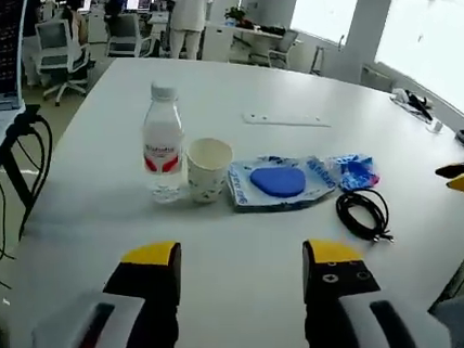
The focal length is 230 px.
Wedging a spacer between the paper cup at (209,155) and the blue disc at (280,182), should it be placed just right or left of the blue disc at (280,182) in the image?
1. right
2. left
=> 2
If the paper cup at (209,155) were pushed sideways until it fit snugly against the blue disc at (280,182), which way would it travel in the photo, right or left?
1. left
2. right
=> 2
